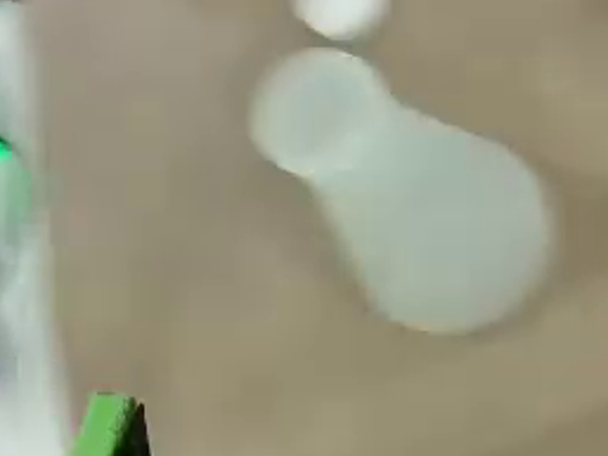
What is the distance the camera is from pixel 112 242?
56.5cm

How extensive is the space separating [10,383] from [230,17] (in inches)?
16.32

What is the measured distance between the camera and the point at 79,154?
2.008 ft

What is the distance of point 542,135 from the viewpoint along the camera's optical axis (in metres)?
0.439

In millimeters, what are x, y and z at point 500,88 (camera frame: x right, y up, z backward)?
(109, 77, -461)

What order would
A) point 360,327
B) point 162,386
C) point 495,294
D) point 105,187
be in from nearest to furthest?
point 495,294, point 360,327, point 162,386, point 105,187

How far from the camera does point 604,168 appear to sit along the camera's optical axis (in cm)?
41.7

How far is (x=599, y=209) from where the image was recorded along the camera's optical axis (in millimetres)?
412

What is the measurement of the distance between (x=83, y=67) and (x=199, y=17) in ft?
0.362

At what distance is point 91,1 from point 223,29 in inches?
6.21

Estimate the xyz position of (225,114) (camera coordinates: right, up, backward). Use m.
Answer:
(-0.052, 0.074, -0.554)

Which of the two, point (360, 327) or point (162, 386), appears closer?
point (360, 327)

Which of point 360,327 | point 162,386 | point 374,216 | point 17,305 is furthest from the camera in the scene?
point 17,305

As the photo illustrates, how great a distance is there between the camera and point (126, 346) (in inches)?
20.83

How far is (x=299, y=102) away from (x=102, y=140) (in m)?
0.328

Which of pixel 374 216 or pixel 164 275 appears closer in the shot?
pixel 374 216

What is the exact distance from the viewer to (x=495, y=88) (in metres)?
0.463

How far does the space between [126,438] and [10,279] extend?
0.736 m

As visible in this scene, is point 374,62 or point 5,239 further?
point 5,239

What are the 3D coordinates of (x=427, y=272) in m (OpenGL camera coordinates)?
(0.054, -0.020, -0.374)

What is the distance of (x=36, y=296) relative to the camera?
0.790m

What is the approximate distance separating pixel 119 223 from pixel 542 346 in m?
0.299

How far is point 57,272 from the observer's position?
58.2cm
